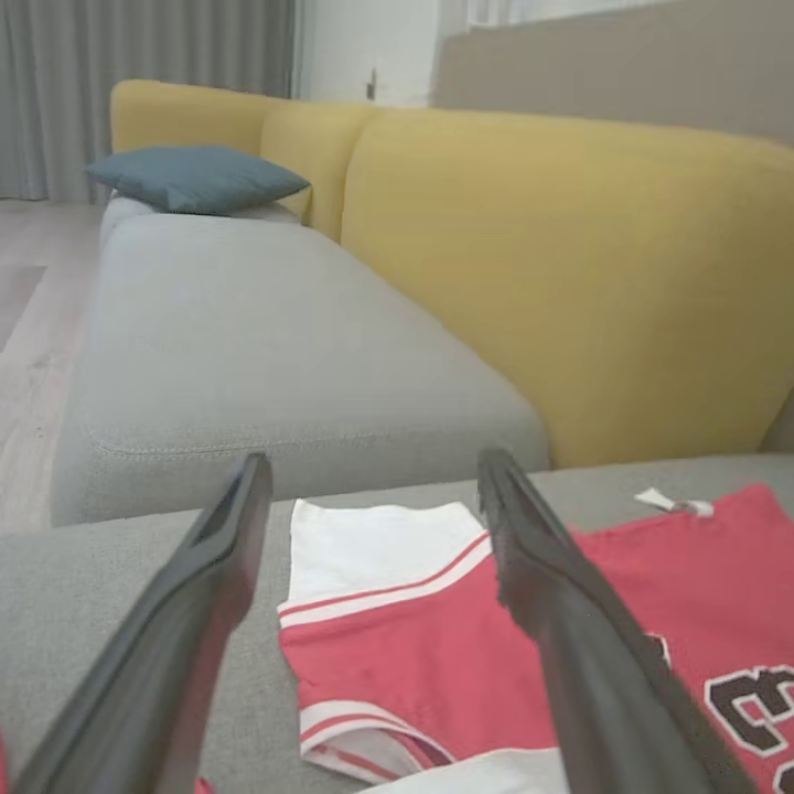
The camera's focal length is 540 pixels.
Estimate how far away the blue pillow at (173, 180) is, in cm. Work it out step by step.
Physical span ~ 60.4 cm
Opposite edges: (97, 180), (306, 180)
Apparent span = 306 - 97 = 209 px
Depth = focal length * physical span / apparent span = 540 * 60.4 / 209 = 156.1 cm
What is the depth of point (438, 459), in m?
0.609
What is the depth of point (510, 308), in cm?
80.7
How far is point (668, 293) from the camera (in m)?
0.581
